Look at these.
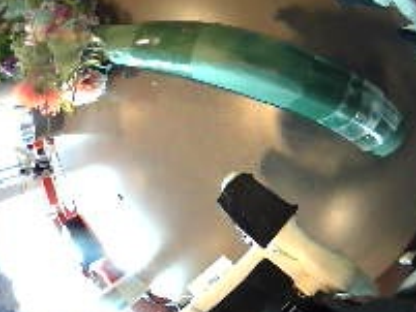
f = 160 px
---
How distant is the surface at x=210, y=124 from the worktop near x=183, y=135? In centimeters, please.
3.0

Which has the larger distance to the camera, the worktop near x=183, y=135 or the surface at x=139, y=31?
worktop near x=183, y=135

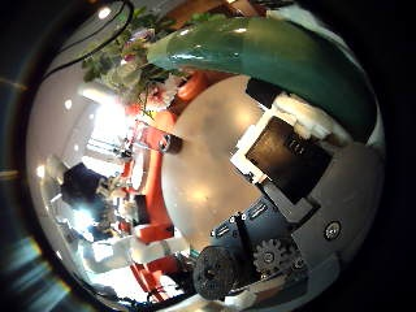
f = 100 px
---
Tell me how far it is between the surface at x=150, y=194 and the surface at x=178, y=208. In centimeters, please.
71.4

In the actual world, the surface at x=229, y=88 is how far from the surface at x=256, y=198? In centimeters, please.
52.1

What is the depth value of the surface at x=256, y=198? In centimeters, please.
26.8

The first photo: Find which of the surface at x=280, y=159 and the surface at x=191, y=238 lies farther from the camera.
surface at x=191, y=238

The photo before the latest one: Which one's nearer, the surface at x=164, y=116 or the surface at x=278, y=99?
surface at x=278, y=99

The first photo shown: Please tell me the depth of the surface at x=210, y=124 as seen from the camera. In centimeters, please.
13.4

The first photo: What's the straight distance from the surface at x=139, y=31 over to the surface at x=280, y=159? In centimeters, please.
13.8

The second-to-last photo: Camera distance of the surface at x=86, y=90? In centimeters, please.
15.5

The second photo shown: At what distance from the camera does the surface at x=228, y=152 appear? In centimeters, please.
38.0

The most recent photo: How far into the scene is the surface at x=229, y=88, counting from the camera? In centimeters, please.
45.9

